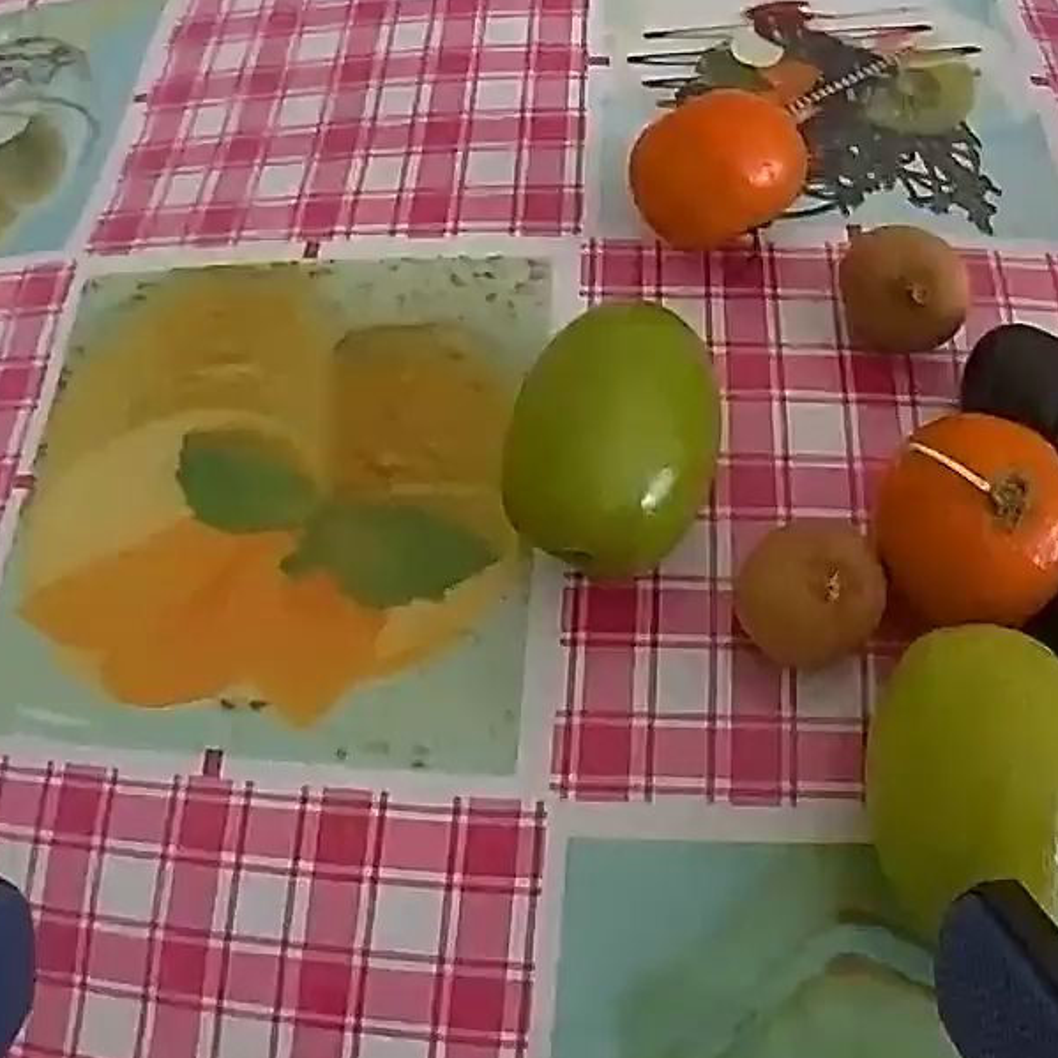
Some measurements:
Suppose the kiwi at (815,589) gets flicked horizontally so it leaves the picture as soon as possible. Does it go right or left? right
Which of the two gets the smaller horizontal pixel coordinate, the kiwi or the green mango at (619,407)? the green mango
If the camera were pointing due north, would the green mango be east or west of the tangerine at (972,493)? west
